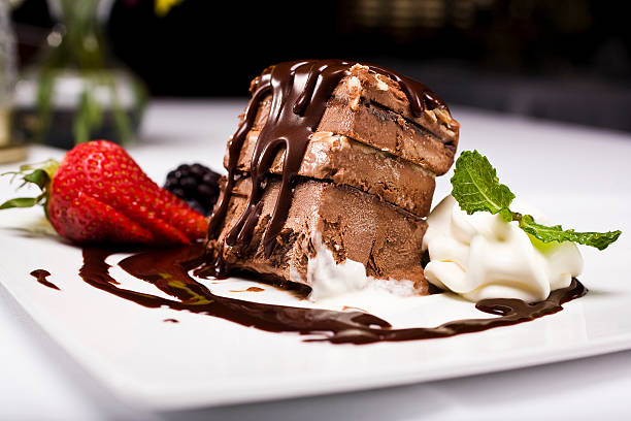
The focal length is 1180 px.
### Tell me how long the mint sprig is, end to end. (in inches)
2.0

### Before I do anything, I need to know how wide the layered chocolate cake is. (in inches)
3.1

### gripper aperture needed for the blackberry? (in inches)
0.8

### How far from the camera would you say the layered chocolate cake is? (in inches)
14.1

